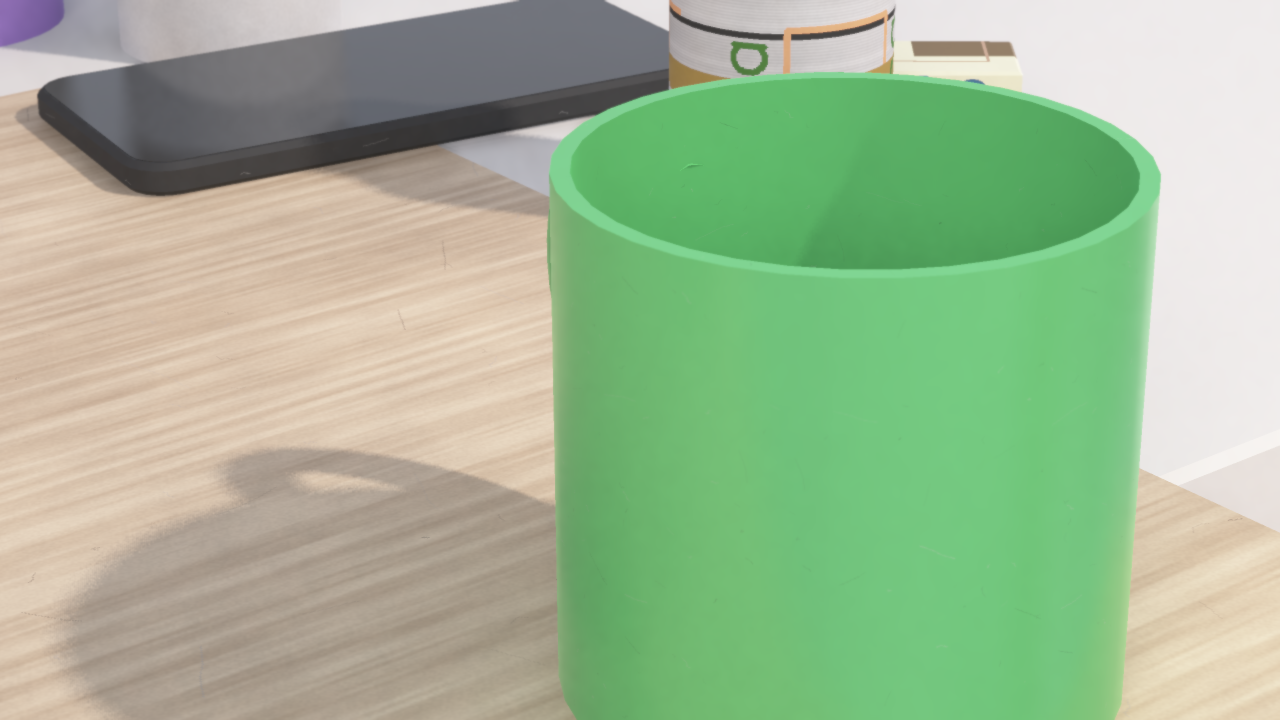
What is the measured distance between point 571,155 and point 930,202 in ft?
0.227

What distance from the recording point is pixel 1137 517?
483 mm

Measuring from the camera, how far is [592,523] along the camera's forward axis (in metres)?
0.401

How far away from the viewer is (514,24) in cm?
73.0

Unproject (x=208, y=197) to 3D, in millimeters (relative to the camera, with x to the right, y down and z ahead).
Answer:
(-99, -37, 634)

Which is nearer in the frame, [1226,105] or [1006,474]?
[1006,474]

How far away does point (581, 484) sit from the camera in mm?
402

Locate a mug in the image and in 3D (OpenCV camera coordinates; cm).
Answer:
(847, 406), at (2.8, 0.6, 37.0)

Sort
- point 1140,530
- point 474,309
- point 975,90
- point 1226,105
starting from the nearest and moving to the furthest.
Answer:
1. point 975,90
2. point 1140,530
3. point 474,309
4. point 1226,105

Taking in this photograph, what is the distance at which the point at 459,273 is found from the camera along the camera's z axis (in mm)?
590

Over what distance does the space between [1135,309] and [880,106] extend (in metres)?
0.070

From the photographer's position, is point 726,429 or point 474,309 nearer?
point 726,429

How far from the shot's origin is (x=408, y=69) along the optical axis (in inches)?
27.34

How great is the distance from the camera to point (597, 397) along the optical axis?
0.391m

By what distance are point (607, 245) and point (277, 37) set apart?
0.361 m

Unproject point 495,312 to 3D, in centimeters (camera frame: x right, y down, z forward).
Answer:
(-3.0, -1.0, 57.0)

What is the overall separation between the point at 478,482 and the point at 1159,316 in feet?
0.512

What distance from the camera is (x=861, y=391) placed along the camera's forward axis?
369 millimetres
